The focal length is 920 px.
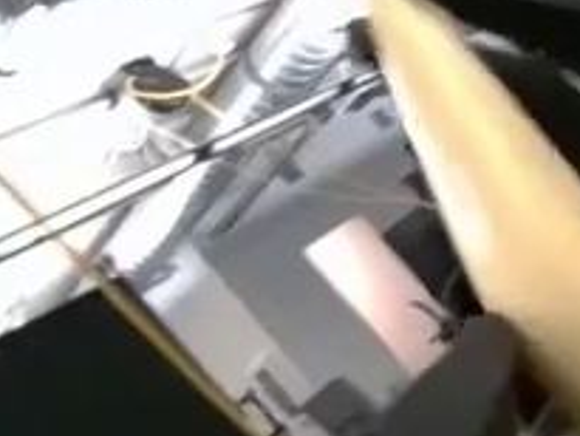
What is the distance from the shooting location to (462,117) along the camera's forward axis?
12.6 centimetres

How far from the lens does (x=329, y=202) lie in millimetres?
5126

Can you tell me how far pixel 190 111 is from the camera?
15.784 feet

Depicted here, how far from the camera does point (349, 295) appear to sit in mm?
5053

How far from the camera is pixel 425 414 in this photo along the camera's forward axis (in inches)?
3.11

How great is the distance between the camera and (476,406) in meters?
0.080

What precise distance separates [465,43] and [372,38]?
2.5 cm

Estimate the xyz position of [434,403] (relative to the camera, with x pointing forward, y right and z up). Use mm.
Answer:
(82, 13, -17)

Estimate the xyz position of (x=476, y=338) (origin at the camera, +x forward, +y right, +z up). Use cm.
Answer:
(9.7, 2.0, -1.3)

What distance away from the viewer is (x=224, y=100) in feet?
15.923

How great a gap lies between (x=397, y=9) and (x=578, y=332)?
0.080m

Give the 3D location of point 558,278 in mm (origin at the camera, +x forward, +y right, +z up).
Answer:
(96, 29, -7)

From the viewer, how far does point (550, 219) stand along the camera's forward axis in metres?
0.101

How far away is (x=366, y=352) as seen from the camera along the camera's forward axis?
501.1 cm
